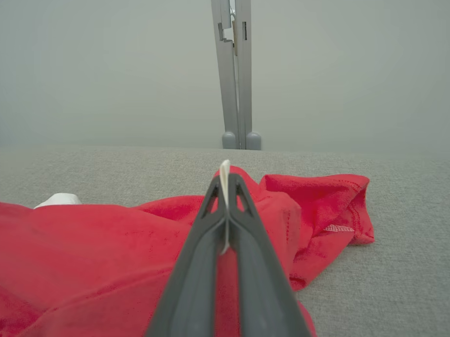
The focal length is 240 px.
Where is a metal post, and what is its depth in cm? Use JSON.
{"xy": [234, 65], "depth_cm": 55.1}
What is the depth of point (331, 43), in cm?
47.9
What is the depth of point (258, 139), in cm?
64.0
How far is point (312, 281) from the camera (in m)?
0.19
